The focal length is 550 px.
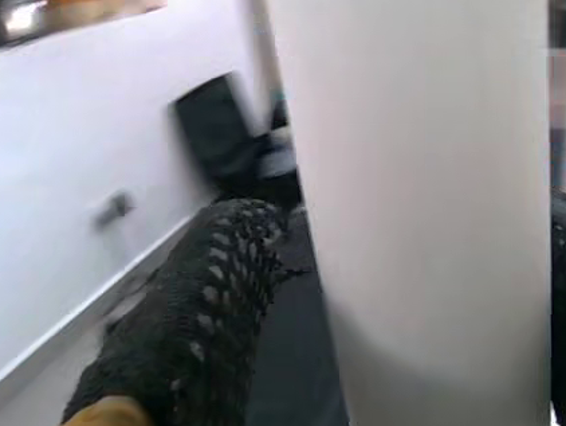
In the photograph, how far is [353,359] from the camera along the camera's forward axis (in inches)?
2.88

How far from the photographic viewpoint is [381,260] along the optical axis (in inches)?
2.52

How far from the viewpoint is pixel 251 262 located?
7.9 cm

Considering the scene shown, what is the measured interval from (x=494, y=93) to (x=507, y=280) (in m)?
0.022

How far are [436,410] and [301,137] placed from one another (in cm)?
3.9

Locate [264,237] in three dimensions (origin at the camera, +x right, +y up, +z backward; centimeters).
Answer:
(-0.3, -0.4, -8.8)

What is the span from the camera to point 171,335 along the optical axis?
0.064 m

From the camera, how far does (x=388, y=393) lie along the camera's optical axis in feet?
0.235

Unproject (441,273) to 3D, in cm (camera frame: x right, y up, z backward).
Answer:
(1.9, -0.7, -6.1)

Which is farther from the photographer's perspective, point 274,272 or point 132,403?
point 274,272

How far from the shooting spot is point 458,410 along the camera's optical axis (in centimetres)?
6.8

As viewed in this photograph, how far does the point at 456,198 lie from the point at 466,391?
0.084ft

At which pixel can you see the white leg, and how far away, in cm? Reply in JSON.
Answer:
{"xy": [413, 195], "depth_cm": 5.9}

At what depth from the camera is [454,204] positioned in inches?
2.31

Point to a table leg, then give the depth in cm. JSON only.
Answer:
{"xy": [427, 219], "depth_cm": 6.0}

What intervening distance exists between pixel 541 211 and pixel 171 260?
51 mm

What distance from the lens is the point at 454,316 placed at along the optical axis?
63 mm
